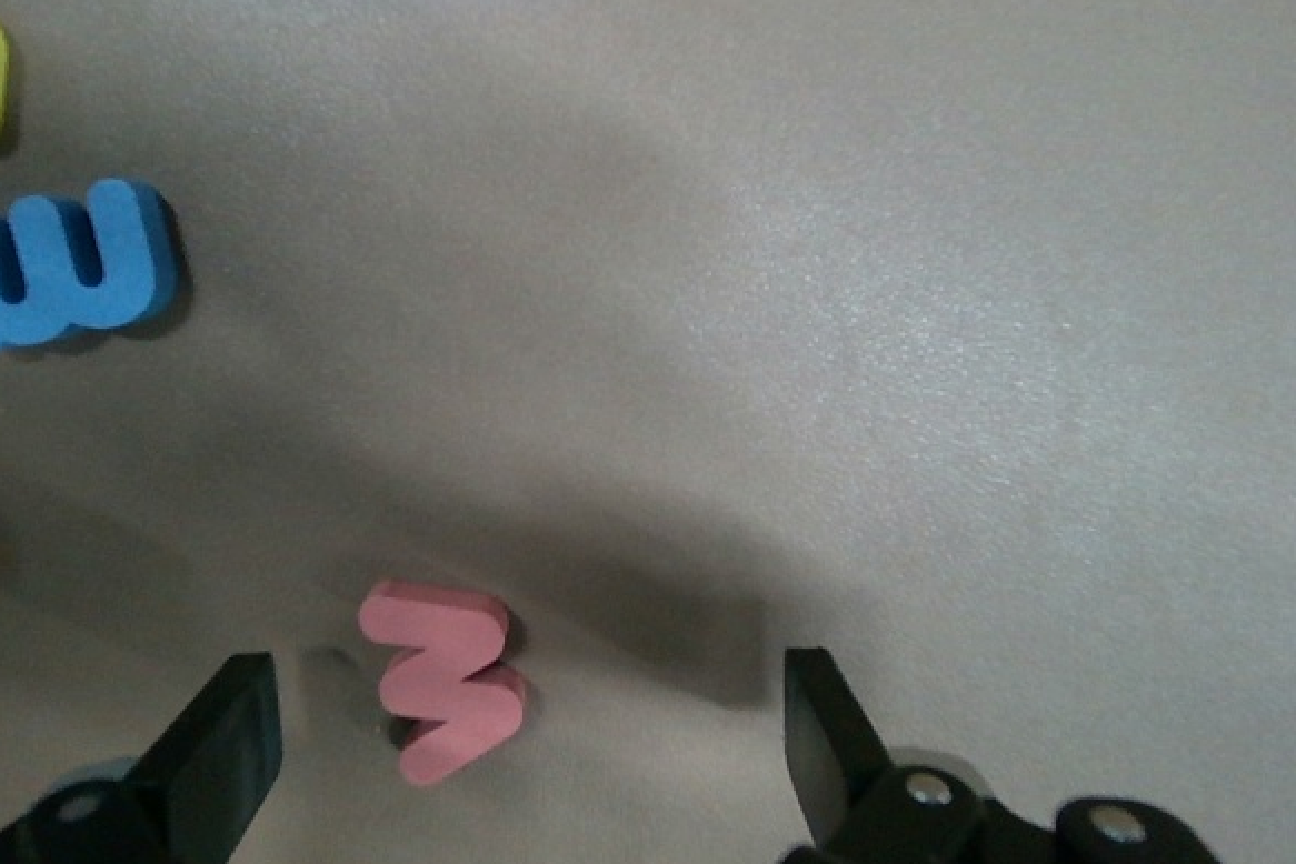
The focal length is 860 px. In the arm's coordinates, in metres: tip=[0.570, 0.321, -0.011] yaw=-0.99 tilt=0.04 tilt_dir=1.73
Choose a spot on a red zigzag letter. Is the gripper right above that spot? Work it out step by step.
Red zigzag letter: at (445, 676)
Spot straight below the gripper: (533, 662)
Offset right in the picture ≈ -0.013 m
Offset up in the picture ≈ 0.005 m
Picture right, in the arm's axes = (cos(yaw), sin(yaw)) = (cos(-0.99), sin(-0.99)) = (0.549, -0.836)
Picture up, in the arm's axes = (-sin(yaw), cos(yaw)) = (0.836, 0.549)
Move = offset right × picture right + offset up × picture up = -0.013 × (0.549, -0.836) + 0.005 × (0.836, 0.549) = (-0.003, 0.014) m
Target = tip + move = (0.570, 0.321) + (-0.003, 0.014) = (0.567, 0.335) m
Distance to move = √((-0.003)² + 0.014²) = 0.014 m
Lined up (within 0.02 m)? 0.014 < 0.02, so yes
